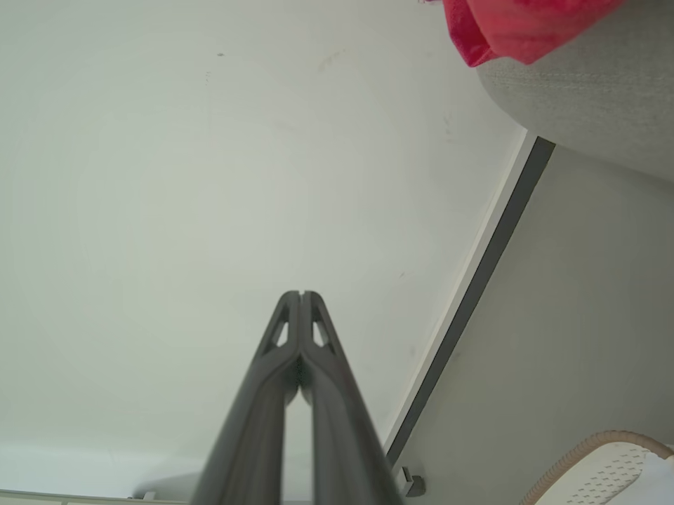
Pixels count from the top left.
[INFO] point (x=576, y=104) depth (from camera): 24.7 centimetres
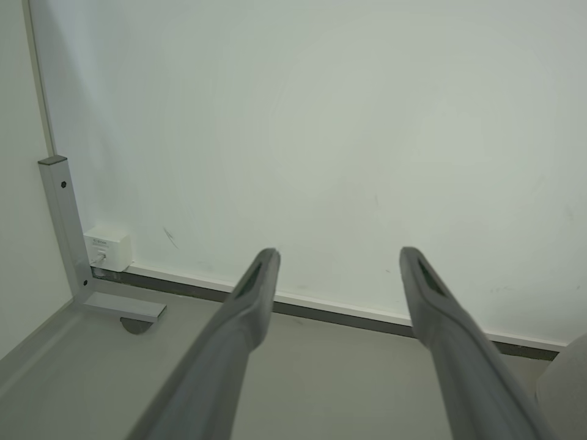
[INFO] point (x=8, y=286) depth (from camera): 51.8 centimetres
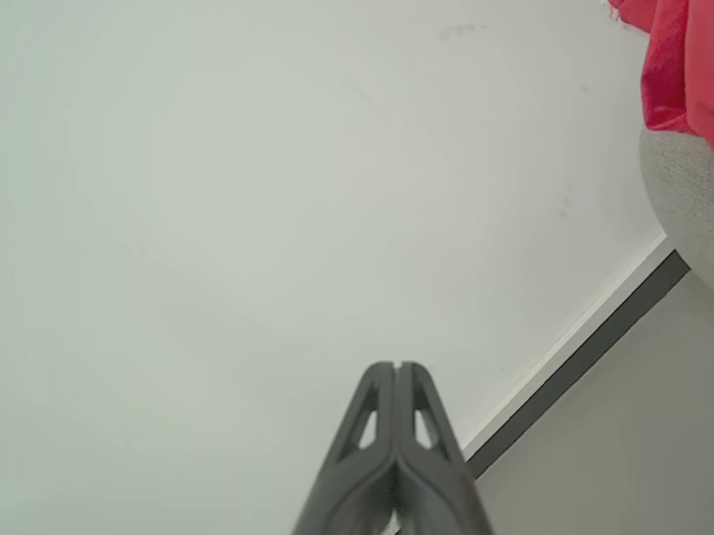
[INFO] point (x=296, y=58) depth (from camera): 58.4 centimetres
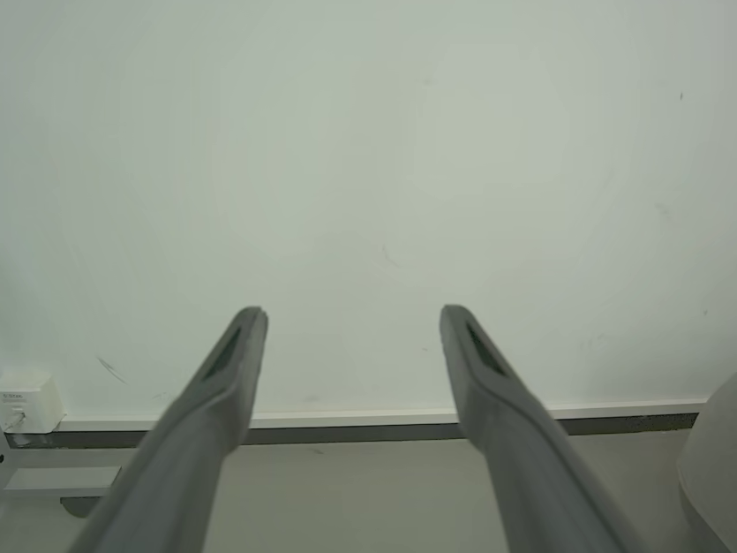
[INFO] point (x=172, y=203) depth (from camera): 59.6 centimetres
